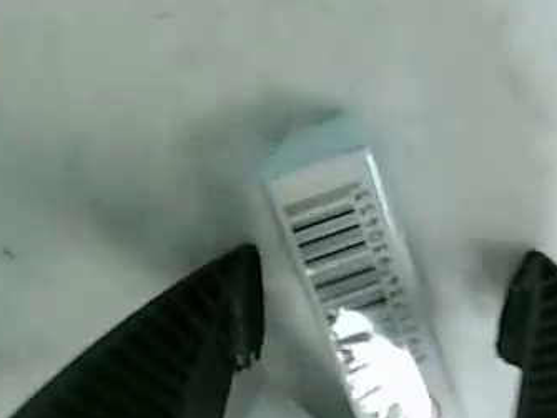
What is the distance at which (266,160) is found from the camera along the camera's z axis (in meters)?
0.14

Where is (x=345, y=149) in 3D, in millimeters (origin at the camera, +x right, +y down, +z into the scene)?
(12, -11, 131)

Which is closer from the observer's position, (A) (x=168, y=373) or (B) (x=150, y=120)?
(A) (x=168, y=373)

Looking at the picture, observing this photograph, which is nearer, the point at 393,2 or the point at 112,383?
the point at 112,383

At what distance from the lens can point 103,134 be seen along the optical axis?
0.443ft

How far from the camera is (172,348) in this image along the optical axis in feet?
0.35

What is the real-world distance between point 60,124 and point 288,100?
0.04m

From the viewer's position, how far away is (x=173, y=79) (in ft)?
0.43

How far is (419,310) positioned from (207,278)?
0.139 feet

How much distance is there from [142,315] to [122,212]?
0.03m

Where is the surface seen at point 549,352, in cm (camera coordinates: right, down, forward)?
(3.9, 2.1, 10.8)

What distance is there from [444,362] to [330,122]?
0.05 m

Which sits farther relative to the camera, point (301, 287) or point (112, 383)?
point (301, 287)

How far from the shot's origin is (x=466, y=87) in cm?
13.4

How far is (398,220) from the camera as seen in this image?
0.14 m

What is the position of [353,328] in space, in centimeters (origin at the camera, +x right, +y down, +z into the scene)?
(1.4, 2.2, 13.9)

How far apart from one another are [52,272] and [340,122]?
60 millimetres

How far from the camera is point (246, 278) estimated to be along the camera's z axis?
0.13m

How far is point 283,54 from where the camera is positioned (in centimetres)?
13.2

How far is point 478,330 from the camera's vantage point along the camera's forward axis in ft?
0.49

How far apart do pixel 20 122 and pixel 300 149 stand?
50 mm
